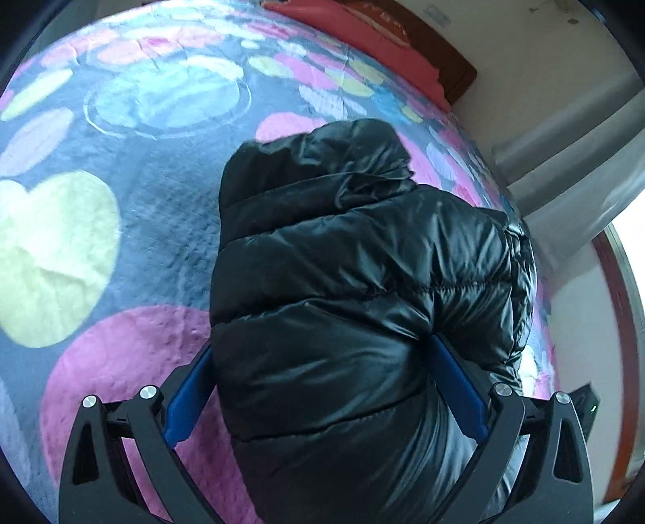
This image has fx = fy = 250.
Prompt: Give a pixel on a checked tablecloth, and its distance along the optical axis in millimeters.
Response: no checked tablecloth in view

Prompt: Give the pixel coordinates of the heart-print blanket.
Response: (x=121, y=242)

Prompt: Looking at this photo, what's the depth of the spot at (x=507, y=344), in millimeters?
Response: 100

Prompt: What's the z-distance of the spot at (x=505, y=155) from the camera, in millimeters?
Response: 699

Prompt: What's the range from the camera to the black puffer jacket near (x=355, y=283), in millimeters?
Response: 86

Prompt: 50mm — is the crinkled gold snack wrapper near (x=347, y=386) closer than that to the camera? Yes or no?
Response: crinkled gold snack wrapper not visible

